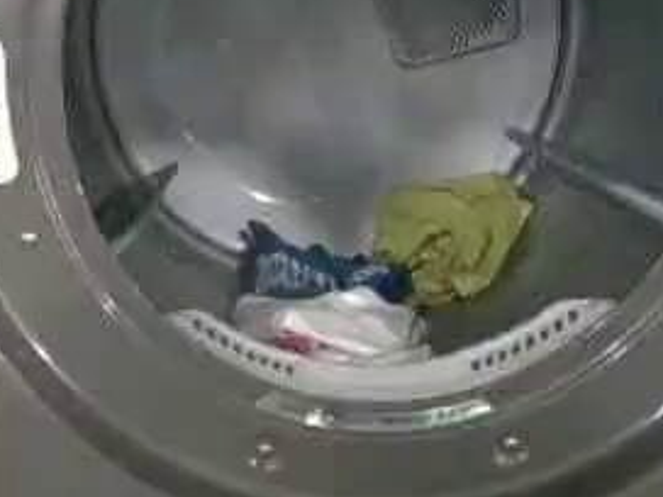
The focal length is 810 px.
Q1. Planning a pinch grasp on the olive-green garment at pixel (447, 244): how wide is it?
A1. Roughly 3.3 centimetres

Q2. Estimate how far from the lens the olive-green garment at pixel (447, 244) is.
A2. Roughly 18.3 centimetres

